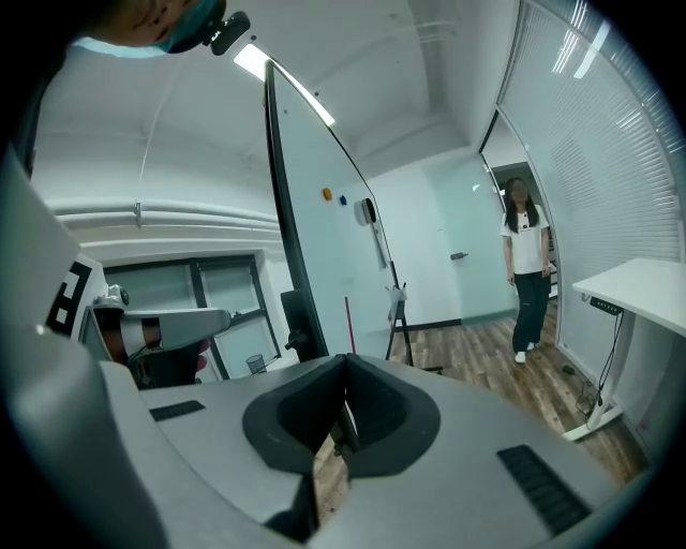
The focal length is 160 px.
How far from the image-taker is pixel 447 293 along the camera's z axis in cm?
209.4

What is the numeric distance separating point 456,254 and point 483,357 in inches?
52.58

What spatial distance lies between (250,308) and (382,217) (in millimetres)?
2474

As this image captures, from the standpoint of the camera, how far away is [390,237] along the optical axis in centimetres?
240.7

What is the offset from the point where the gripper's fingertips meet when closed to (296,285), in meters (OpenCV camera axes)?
(-0.055, -0.038, 0.091)

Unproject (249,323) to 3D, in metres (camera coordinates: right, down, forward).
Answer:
(-1.423, 0.729, 2.131)

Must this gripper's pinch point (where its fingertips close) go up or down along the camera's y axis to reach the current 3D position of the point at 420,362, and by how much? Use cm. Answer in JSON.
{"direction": "down", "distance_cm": 93.6}

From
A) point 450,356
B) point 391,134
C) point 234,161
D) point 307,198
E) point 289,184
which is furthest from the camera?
point 391,134

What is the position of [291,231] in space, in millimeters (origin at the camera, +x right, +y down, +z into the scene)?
(-70, -56, 199)

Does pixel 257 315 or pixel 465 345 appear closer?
pixel 465 345

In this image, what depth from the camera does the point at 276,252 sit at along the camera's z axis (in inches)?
96.31

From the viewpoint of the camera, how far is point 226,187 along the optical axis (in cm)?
179.0

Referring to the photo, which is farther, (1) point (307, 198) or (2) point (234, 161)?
(2) point (234, 161)

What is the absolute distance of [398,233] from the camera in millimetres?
2336

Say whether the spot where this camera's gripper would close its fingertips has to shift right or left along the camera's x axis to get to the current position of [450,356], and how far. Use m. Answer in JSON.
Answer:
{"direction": "right", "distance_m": 1.169}

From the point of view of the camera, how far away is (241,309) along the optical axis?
6.882ft

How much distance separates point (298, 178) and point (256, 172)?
9.441ft

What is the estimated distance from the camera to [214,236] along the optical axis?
167.1 centimetres

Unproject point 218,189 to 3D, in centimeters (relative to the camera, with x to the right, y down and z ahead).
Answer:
(-170.1, -113.4, 168.3)

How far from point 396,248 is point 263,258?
200.9cm

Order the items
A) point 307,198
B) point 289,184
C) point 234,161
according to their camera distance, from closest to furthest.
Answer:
1. point 289,184
2. point 307,198
3. point 234,161

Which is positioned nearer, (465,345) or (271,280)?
(465,345)

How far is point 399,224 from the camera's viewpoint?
7.582 feet

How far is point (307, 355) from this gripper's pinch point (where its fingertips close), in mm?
100

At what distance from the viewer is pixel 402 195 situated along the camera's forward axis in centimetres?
222.5

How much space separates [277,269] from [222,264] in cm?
80.1

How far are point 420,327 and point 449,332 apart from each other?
1.518 feet
